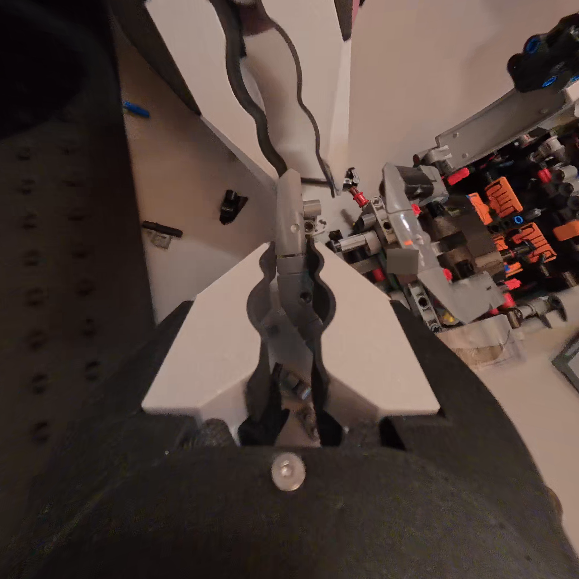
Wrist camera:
Input: Which is the far one, the spot at pixel x=453, y=89 or the spot at pixel x=464, y=305? Return JSON.
Output: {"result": "spot at pixel x=453, y=89"}
Input: From the camera's viewpoint, is the spot at pixel x=443, y=177 closer in than the spot at pixel x=304, y=318? Return JSON.
Output: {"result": false}
Input: What's the distance to the spot at pixel x=433, y=31 from the camera position, in inches? Return JSON.
Output: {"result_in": 9.4}
Input: What's the depth of the spot at pixel x=568, y=103 in this frame, in inches? Return JSON.
Output: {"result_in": 5.0}
Input: Not the pixel distance, the real one: how far is the spot at pixel x=443, y=177 from the spot at pixel x=464, y=305, in inches? Return JSON.
Output: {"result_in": 3.3}
Input: how far is it the spot at pixel x=433, y=31 to the spot at pixel x=453, y=89
[inches] Return JSON.
Output: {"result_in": 2.4}
Input: Please tell me the depth of the spot at pixel x=226, y=81 as seen from the camera. [inches] Return JSON.
Output: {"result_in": 4.6}
